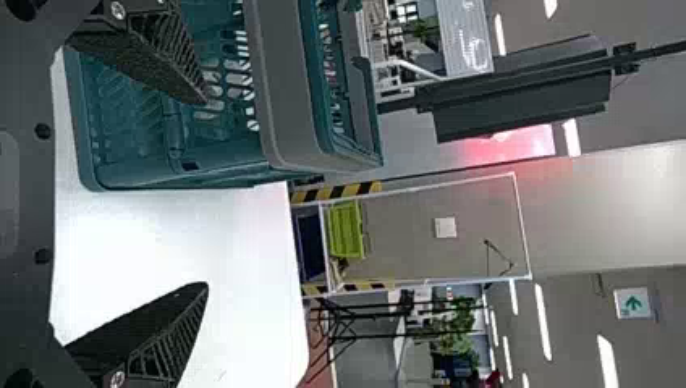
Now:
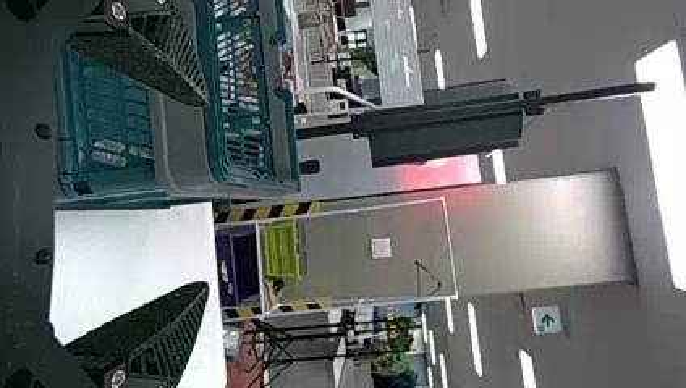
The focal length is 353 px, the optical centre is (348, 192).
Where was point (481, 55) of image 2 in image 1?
[550, 14]
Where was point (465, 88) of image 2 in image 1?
[539, 50]
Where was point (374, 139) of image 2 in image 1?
[440, 113]
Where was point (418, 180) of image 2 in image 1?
[484, 155]
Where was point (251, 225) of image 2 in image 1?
[315, 206]
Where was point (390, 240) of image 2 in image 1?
[456, 218]
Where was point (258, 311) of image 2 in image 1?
[324, 289]
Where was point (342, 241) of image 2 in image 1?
[404, 220]
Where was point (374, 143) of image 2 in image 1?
[439, 117]
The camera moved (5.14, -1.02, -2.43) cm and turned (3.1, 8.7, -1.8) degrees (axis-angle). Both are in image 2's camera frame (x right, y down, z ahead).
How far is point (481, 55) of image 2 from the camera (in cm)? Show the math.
Same point in image 1: (550, 14)
Lens distortion: small
With the camera's turn undone = (550, 14) rotated by (-3.1, -8.7, 1.8) degrees = (485, 54)
Disparity in x = 485 − 481 = 4 px, too small to triangulate
Depth by eye ≈ 436.3 cm
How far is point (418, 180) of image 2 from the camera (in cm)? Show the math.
Same point in image 1: (484, 155)
Lens distortion: small
With the camera's turn undone = (484, 155) rotated by (-3.1, -8.7, 1.8) degrees = (426, 179)
Disparity in x = 426 − 418 = 8 px, too small to triangulate
Depth by eye ≈ 232.8 cm
